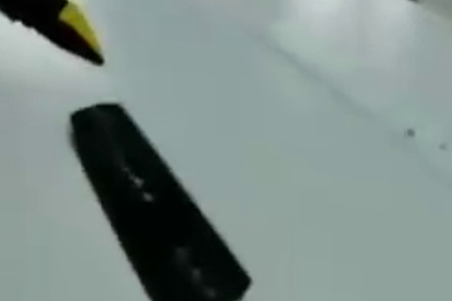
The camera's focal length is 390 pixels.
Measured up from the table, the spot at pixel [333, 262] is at 0 mm.
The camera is 152 mm above the table.
